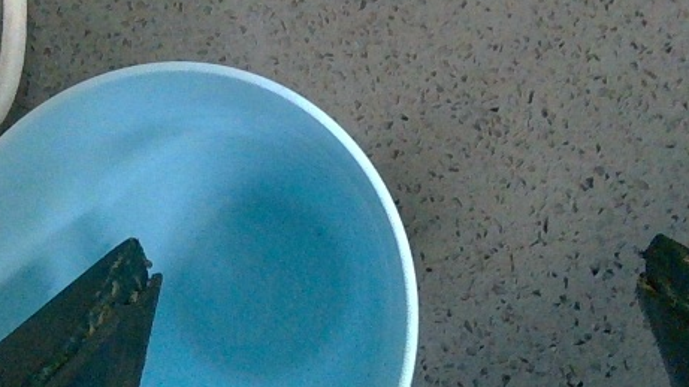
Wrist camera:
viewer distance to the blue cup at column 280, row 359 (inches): 6
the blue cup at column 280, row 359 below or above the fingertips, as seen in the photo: below
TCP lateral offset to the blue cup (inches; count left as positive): 1
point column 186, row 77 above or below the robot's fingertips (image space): above
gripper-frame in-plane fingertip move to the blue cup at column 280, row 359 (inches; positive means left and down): [1, 3]
